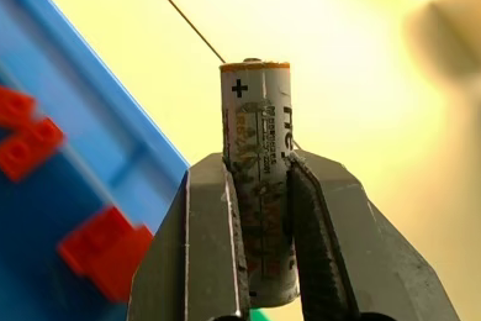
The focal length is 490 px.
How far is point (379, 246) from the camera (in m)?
0.07
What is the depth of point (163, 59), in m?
0.27
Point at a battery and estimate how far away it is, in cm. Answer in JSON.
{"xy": [254, 85], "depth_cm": 9.3}
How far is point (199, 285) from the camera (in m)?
0.06
